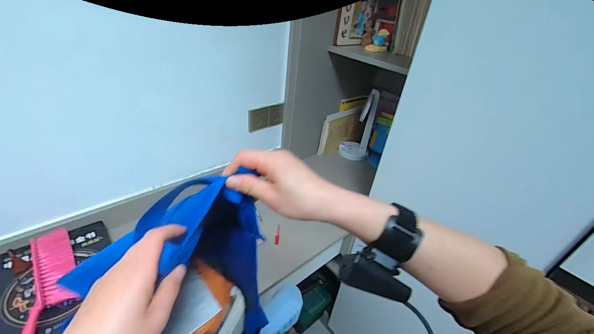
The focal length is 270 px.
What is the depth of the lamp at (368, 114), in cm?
127.2
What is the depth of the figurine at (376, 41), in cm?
101.0
